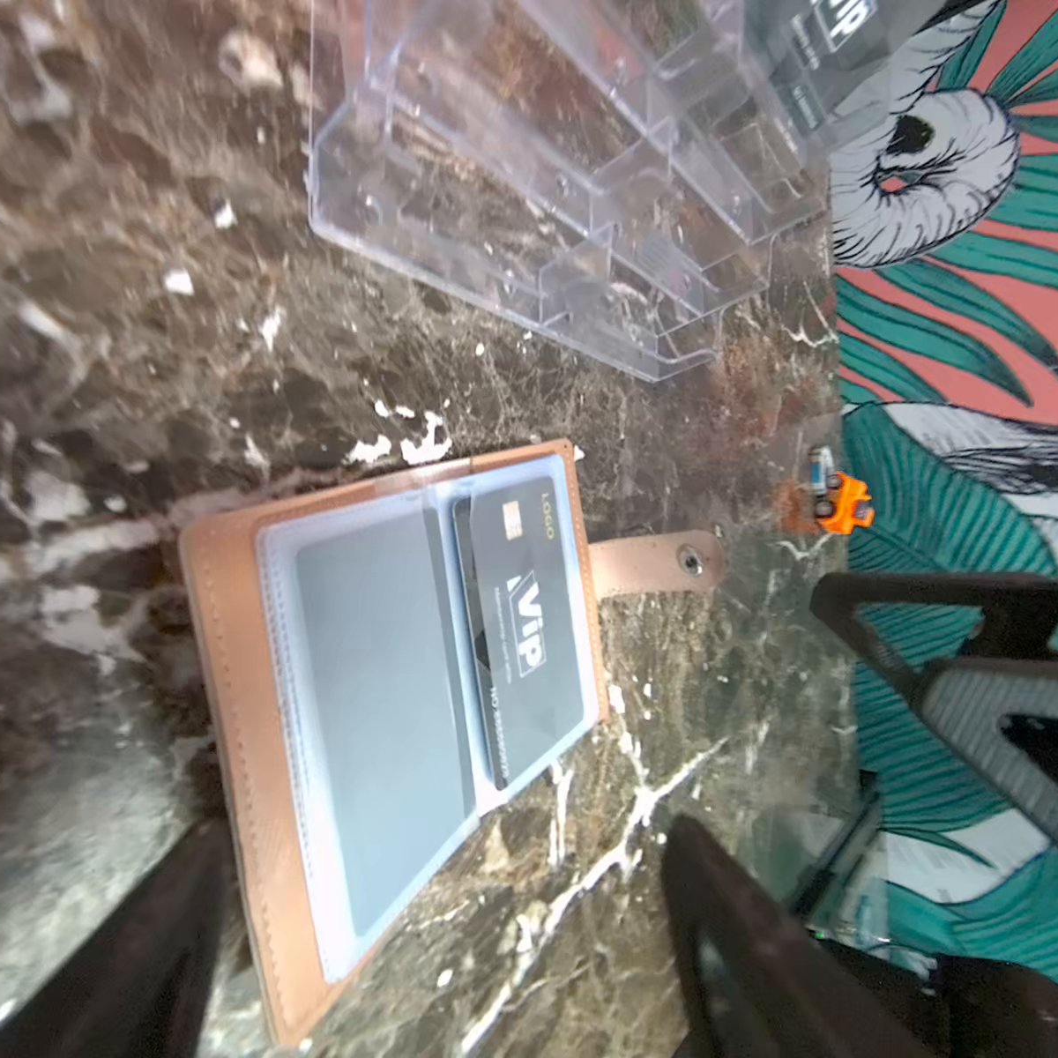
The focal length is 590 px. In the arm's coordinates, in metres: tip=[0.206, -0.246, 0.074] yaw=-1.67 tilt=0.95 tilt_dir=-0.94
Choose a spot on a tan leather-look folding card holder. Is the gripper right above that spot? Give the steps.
Tan leather-look folding card holder: at (394, 604)
Spot straight below the gripper: (273, 777)
Offset right in the picture ≈ 0.034 m
Offset up in the picture ≈ 0.035 m
Picture right, in the arm's axes = (cos(yaw), sin(yaw)) = (cos(-1.67), sin(-1.67)) = (-0.099, -0.995)
Picture up, in the arm's axes = (-sin(yaw), cos(yaw)) = (0.995, -0.099)
Move = offset right × picture right + offset up × picture up = 0.034 × (-0.099, -0.995) + 0.035 × (0.995, -0.099) = (0.031, -0.037) m
Target = tip + move = (0.206, -0.246) + (0.031, -0.037) = (0.237, -0.283) m
Length of the move = √(0.031² + (-0.037)²) = 0.048 m
Lined up (within 0.02 m)? 0.048 ≥ 0.02, so no
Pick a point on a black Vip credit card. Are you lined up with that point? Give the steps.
Black Vip credit card: at (523, 626)
Spot straight below the gripper: (273, 777)
Offset right in the picture ≈ 0.090 m
Offset up in the picture ≈ 0.026 m
Picture right, in the arm's axes = (cos(yaw), sin(yaw)) = (cos(-1.67), sin(-1.67)) = (-0.099, -0.995)
Picture up, in the arm's axes = (-sin(yaw), cos(yaw)) = (0.995, -0.099)
Move = offset right × picture right + offset up × picture up = 0.090 × (-0.099, -0.995) + 0.026 × (0.995, -0.099) = (0.017, -0.092) m
Target = tip + move = (0.206, -0.246) + (0.017, -0.092) = (0.223, -0.338) m
Length of the move = √(0.017² + (-0.092)²) = 0.094 m
Lined up (within 0.02 m)? 0.094 ≥ 0.02, so no
